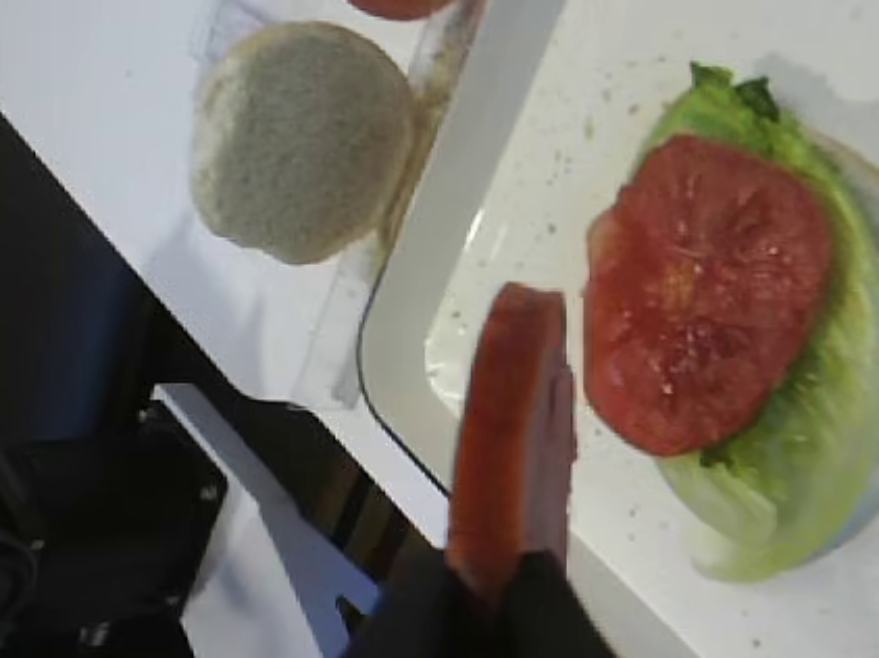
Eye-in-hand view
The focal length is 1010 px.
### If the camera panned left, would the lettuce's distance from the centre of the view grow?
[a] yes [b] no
a

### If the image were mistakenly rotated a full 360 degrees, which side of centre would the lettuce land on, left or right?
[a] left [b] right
b

